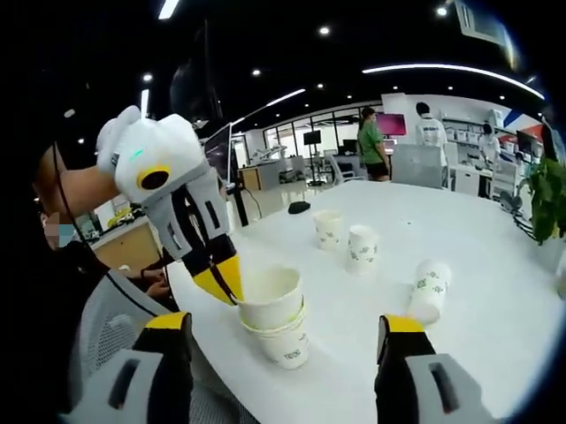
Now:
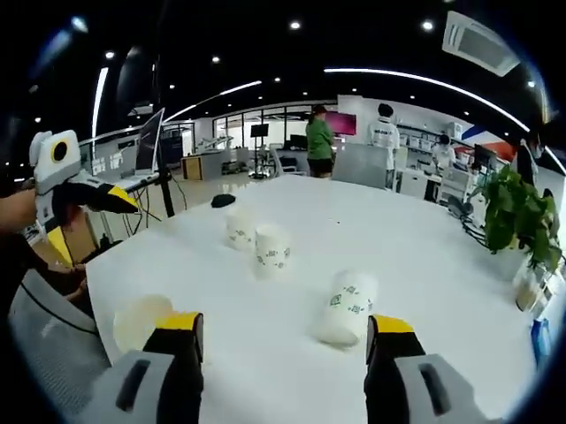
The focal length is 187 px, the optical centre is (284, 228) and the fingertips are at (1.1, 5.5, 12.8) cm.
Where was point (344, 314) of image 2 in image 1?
[430, 293]
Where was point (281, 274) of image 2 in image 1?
[371, 267]
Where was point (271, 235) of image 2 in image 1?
[362, 234]
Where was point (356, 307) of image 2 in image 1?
[438, 288]
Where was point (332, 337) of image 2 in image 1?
[420, 316]
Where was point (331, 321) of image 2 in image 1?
[420, 301]
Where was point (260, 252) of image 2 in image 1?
[354, 249]
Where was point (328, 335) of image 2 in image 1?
[416, 314]
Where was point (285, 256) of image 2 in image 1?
[374, 252]
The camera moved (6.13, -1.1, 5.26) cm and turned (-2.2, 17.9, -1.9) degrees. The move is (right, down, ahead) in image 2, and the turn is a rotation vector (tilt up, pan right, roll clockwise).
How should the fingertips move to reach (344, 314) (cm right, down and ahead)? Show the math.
Match in image 1: (430, 293)
Lens distortion: too large to triangulate
Depth ≈ 18.9 cm
Right of the camera ≈ 6.8 cm
Down from the camera ≈ 9.8 cm
Offset = (right, down, depth) − fingertips = (6.8, 9.8, 18.9) − (1.1, 5.5, 12.8) = (5.7, 4.3, 6.1) cm
Between the fingers? no
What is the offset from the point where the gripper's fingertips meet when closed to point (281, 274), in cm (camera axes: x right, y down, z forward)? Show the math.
Match in image 1: (371, 267)
Lens distortion: too large to triangulate
Depth ≈ 32.1 cm
Right of the camera ≈ -0.5 cm
Down from the camera ≈ 8.1 cm
Offset = (right, down, depth) − fingertips = (-0.5, 8.1, 32.1) − (1.1, 5.5, 12.8) = (-1.6, 2.6, 19.3) cm
Between the fingers? no
